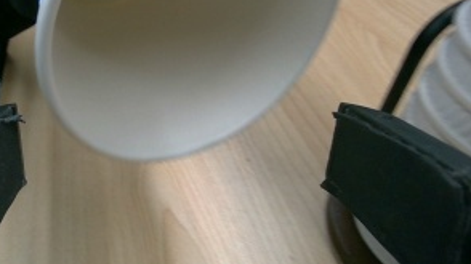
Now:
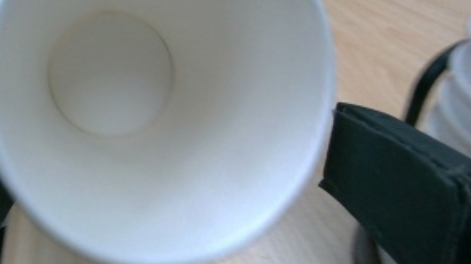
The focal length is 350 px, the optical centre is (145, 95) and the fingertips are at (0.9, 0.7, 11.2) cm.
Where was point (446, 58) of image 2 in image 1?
[449, 14]
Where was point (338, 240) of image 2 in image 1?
[314, 197]
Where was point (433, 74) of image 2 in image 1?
[431, 34]
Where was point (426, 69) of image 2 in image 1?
[423, 30]
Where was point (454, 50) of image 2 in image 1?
[458, 6]
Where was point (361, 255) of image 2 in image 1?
[334, 211]
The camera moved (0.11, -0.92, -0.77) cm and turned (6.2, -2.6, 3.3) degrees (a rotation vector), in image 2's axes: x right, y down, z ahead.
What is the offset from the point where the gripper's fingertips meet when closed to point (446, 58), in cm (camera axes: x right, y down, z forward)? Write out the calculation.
In image 1: (449, 14)
Lens distortion: small
With the camera's turn undone = (449, 14) rotated by (-6.2, 2.6, -3.3) degrees = (467, 33)
Shift in y = 33 - 58 = -25 px
Pixels from centre = 33 - 95 = -62 px
Depth = (focal length · move down - pixels from centre · move ahead) / shift = (350 · (-0.92) - (-62) · (-0.77)) / (-25) = (-322 - 47.74) / (-25) = -369.74 / (-25) = 14.8 cm
Right of the camera ≈ 12.9 cm
Down from the camera ≈ -1.6 cm
Offset = (right, down, depth) - fingertips = (12.9, -1.6, 14.8) - (0.9, 0.7, 11.2) = (12.0, -2.3, 3.6) cm
Between the fingers? no
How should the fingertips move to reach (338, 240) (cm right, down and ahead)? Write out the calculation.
In image 1: (314, 197)
Lens distortion: small, but the parallax is too slight for a reliable depth
Depth ≈ 21.4 cm
Right of the camera ≈ 12.0 cm
Down from the camera ≈ 9.0 cm
Offset = (right, down, depth) - fingertips = (12.0, 9.0, 21.4) - (0.9, 0.7, 11.2) = (11.1, 8.3, 10.2) cm
Between the fingers? no
